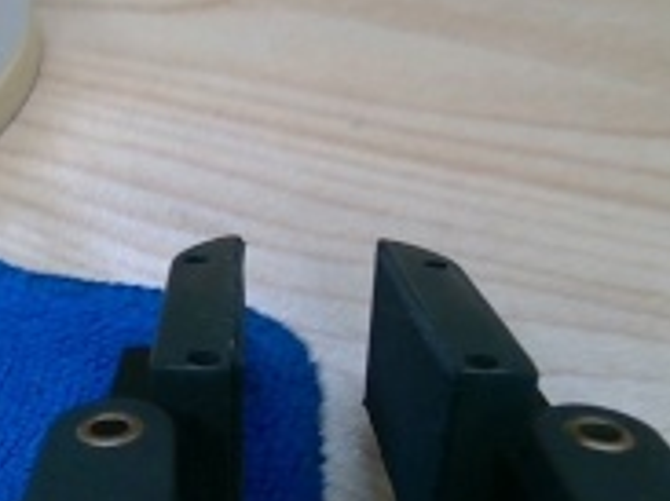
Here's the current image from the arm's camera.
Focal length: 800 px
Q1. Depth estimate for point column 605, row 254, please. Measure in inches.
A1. The depth is 5.2 in.

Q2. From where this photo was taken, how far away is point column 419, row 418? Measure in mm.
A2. 81 mm, roughly.

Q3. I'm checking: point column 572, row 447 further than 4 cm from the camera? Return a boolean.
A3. true

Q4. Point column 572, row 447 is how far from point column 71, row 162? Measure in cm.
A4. Approximately 10.4 cm.

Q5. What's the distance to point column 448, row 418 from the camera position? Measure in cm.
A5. About 7.3 cm from the camera.

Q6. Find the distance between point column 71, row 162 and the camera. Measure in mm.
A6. Approximately 140 mm.

